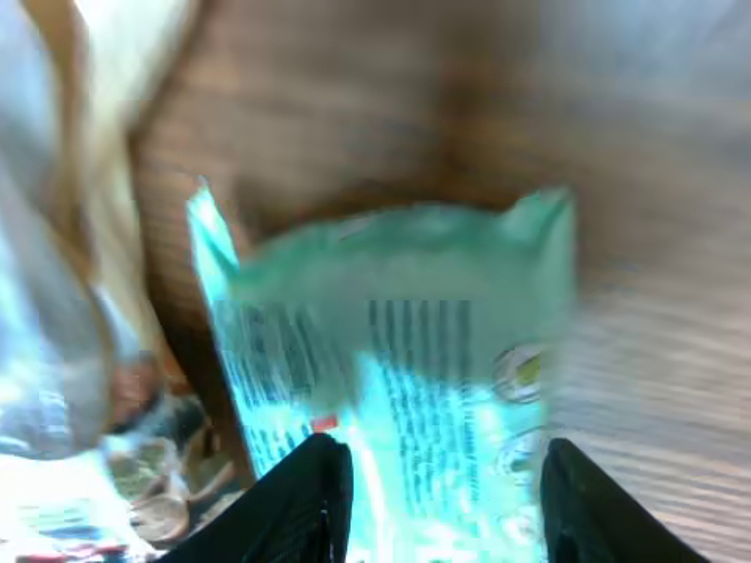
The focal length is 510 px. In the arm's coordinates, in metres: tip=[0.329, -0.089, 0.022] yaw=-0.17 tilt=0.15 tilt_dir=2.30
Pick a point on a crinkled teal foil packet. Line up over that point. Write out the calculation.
Crinkled teal foil packet: pixel (395, 313)
Where the gripper would land: (442, 432)
Offset right in the picture ≈ -0.009 m
Offset up in the picture ≈ 0.026 m
Picture right, in the arm's axes = (cos(yaw), sin(yaw)) = (cos(-0.17), sin(-0.17)) = (0.986, -0.169)
Picture up, in the arm's axes = (-sin(yaw), cos(yaw)) = (0.169, 0.986)
Move = offset right × picture right + offset up × picture up = -0.009 × (0.986, -0.169) + 0.026 × (0.169, 0.986) = (-0.004, 0.027) m
Target = tip + move = (0.329, -0.089) + (-0.004, 0.027) = (0.325, -0.062) m
Distance to move = √((-0.004)² + 0.027²) = 0.027 m
Lined up before the move (within 0.02 m)? 0.027 ≥ 0.02, so no
